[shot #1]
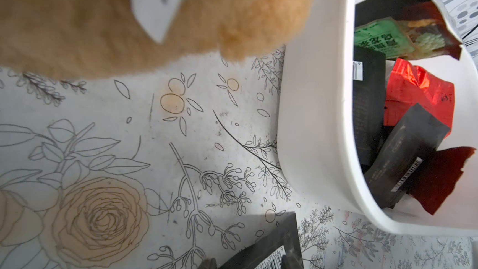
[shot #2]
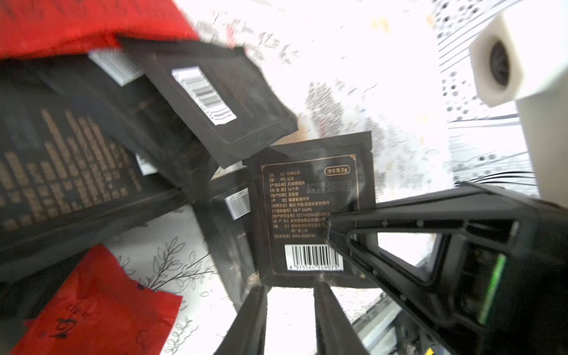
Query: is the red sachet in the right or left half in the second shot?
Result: Left.
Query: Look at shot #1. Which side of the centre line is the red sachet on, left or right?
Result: Right.
